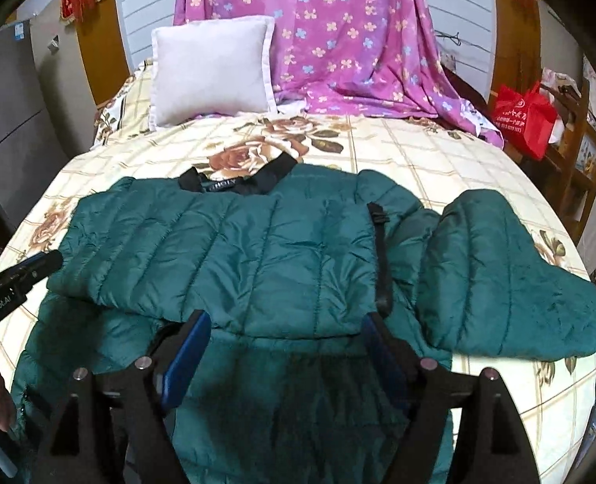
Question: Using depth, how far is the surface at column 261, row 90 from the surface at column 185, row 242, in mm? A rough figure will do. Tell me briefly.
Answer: Just about 637 millimetres.

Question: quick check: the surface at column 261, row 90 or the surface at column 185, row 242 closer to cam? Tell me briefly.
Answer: The surface at column 185, row 242 sits closer.

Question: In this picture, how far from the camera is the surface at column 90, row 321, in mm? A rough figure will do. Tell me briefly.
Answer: 157 millimetres from the camera.

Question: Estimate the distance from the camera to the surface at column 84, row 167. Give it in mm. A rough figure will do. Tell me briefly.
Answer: Roughly 465 millimetres.

